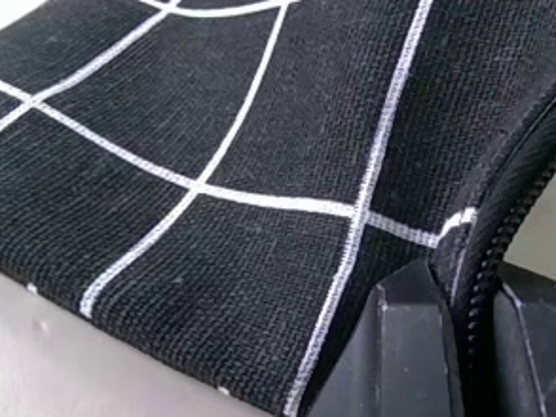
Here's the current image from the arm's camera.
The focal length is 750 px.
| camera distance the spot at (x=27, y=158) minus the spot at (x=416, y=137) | 3.6 centimeters. |
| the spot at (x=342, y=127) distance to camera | 12.2 centimeters. |
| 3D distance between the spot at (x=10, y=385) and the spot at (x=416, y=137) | 7.7 centimeters. |
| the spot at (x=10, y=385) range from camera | 12.9 centimeters. |
